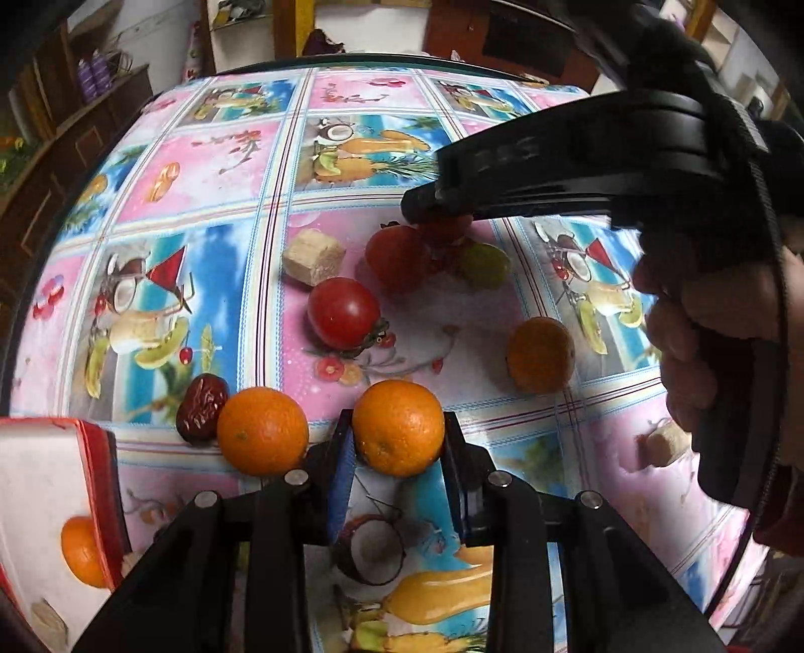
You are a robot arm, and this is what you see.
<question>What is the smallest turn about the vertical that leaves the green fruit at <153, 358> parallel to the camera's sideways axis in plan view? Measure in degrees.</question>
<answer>42 degrees</answer>
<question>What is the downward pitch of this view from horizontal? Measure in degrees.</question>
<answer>63 degrees</answer>
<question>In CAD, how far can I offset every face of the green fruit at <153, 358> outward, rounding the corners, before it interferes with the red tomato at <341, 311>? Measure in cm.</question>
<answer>6.8 centimetres</answer>
